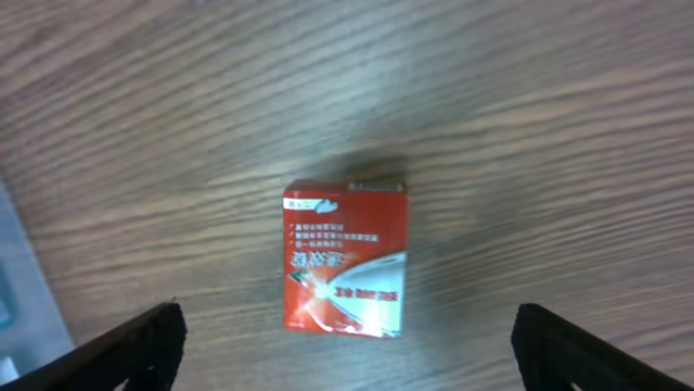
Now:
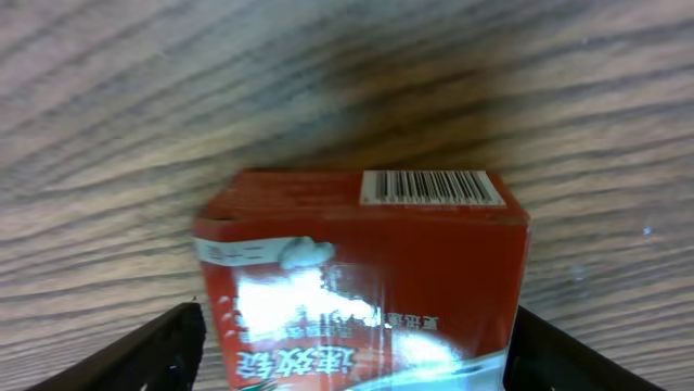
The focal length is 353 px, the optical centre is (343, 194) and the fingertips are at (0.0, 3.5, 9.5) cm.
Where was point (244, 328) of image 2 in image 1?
[298, 239]
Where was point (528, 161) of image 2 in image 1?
[419, 182]
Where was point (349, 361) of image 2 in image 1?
[340, 259]
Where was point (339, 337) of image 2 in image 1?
[337, 246]
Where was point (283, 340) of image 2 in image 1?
[313, 246]
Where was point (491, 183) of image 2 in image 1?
[399, 187]
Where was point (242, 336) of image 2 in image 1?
[296, 243]
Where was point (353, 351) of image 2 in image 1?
[342, 254]
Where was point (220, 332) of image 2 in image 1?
[286, 242]
